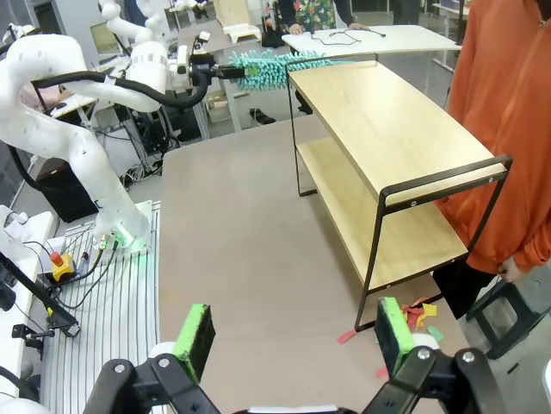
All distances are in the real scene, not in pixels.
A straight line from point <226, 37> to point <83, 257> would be 182 cm long.
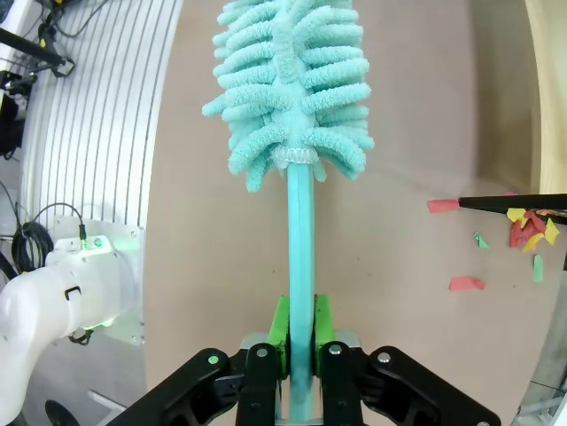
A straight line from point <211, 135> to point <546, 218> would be 46 cm long.
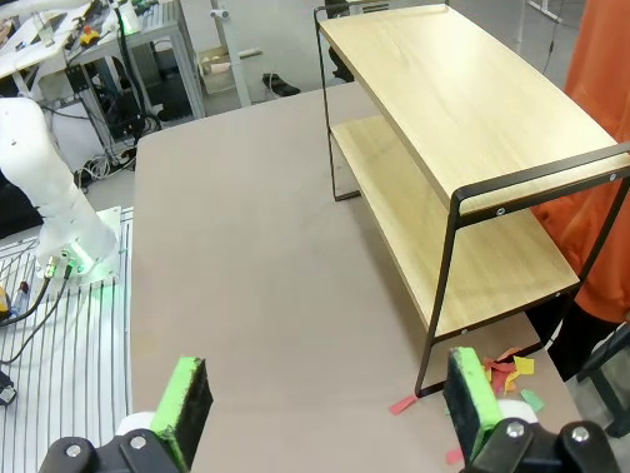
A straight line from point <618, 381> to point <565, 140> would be 136 cm long.
